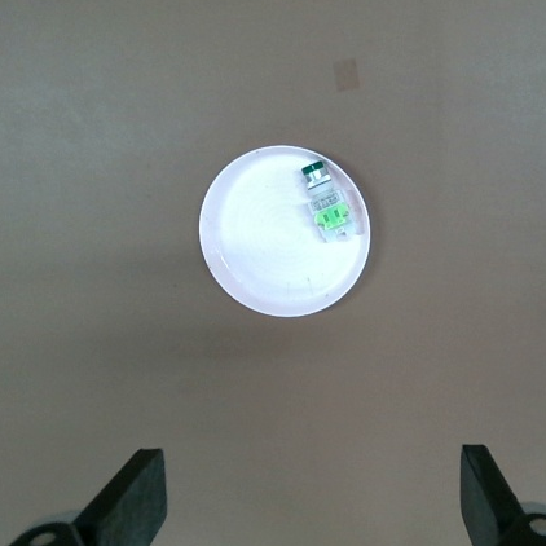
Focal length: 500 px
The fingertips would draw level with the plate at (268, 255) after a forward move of 39.8 cm.
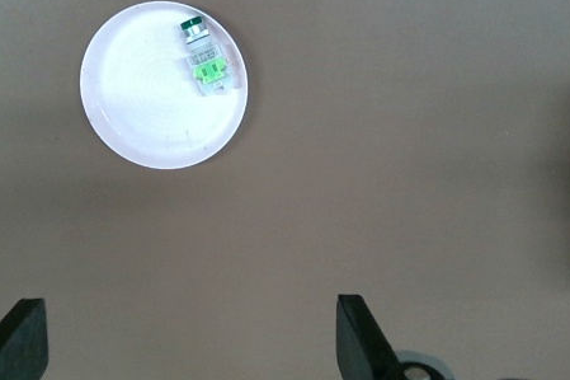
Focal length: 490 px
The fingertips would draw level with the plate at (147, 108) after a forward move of 39.8 cm.
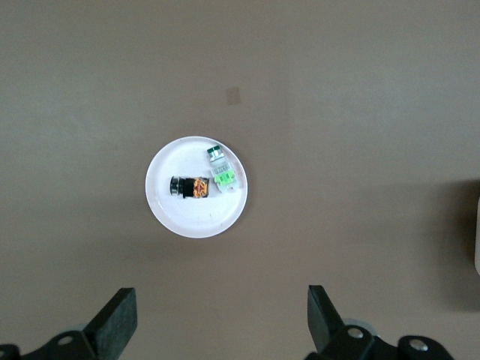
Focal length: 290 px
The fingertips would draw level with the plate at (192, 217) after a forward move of 37.9 cm.
